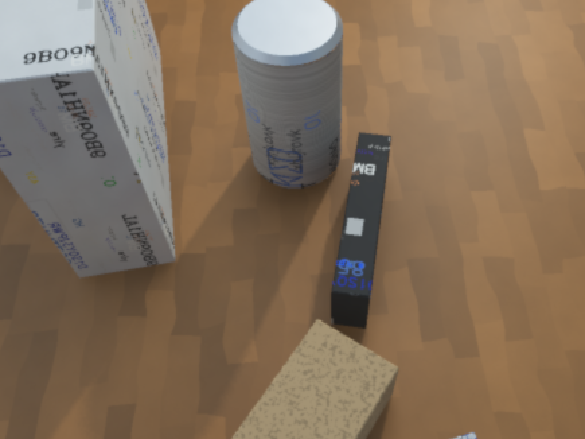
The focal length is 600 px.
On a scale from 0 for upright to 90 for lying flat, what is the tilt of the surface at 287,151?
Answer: Approx. 0 degrees
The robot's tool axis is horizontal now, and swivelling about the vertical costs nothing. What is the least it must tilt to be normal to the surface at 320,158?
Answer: Approx. 0 degrees
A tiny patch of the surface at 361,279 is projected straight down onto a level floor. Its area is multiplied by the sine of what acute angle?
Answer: Approx. 90 degrees
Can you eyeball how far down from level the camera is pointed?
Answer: Approx. 55 degrees
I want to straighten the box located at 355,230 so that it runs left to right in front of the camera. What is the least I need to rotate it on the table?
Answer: Approx. 79 degrees
